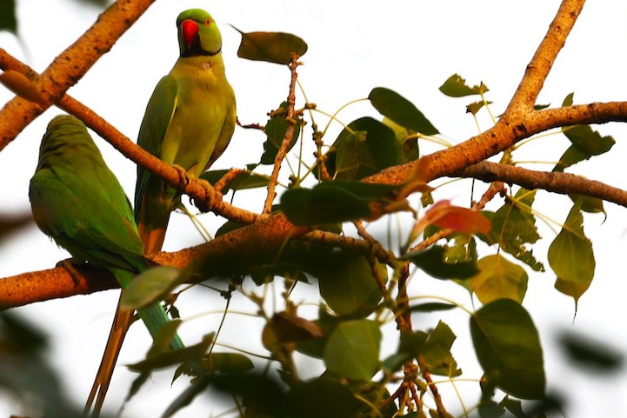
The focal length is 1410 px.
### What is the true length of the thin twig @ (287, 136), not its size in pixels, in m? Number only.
0.19

